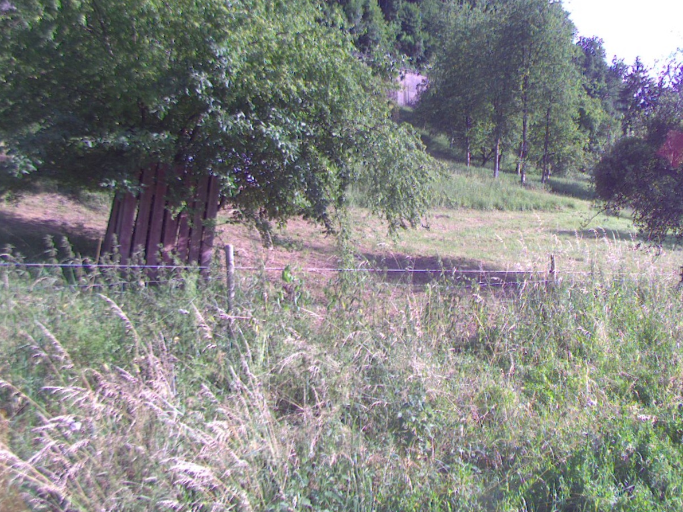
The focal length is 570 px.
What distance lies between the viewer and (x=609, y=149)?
54.9ft

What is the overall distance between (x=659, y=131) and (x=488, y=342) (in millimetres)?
13441

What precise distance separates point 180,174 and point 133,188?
2.17ft

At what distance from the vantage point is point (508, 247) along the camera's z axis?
2230cm

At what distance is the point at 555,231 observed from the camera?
28.2 m

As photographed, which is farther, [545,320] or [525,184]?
[525,184]

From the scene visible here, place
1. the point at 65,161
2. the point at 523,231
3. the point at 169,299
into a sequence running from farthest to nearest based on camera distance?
the point at 523,231
the point at 65,161
the point at 169,299

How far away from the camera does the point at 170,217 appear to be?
8.83 m

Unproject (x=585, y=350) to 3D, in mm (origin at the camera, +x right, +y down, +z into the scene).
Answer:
(2823, 1056, 6291)

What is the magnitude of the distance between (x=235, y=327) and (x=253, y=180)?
6263 millimetres

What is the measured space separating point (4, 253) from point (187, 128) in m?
3.17

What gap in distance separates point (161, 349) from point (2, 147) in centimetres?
395

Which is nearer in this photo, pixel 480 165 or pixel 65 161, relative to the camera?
pixel 65 161

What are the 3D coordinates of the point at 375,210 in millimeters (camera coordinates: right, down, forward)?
(474, -595, 7743)

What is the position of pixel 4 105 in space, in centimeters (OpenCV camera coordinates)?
(-405, -177, 752)

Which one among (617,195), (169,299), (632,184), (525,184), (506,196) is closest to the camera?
(169,299)

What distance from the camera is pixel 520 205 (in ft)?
122

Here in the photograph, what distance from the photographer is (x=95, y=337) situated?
3856 mm

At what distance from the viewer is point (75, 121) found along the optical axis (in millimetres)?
7461

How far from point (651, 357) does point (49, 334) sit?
6.04 m

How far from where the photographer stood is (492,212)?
33913 millimetres

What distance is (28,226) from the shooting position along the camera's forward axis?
1121 centimetres

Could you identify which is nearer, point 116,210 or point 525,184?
point 116,210
